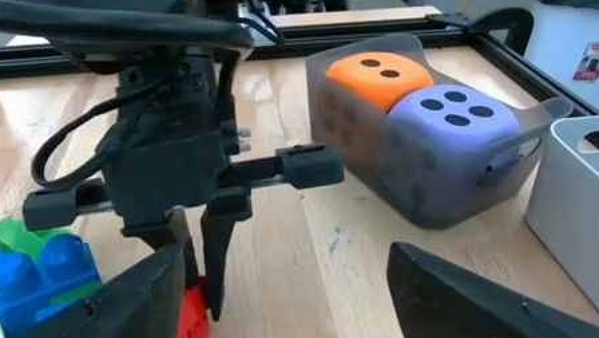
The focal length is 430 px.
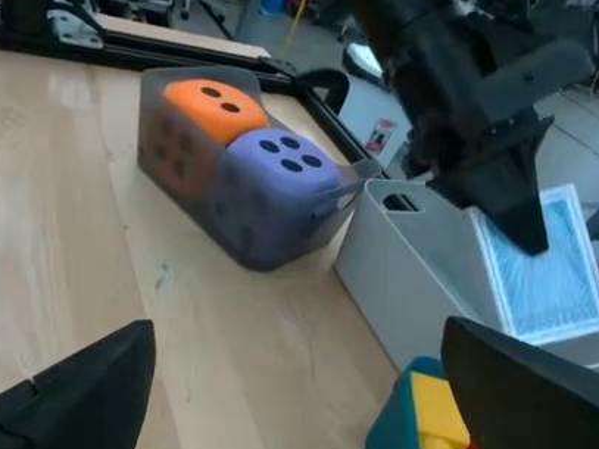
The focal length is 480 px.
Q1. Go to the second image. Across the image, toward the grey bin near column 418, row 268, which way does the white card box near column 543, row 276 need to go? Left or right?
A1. left

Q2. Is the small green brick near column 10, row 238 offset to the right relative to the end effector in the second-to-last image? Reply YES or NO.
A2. NO

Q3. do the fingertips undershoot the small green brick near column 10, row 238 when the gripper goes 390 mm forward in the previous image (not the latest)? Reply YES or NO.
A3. NO

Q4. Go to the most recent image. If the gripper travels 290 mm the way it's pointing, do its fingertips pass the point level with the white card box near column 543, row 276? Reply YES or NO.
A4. YES

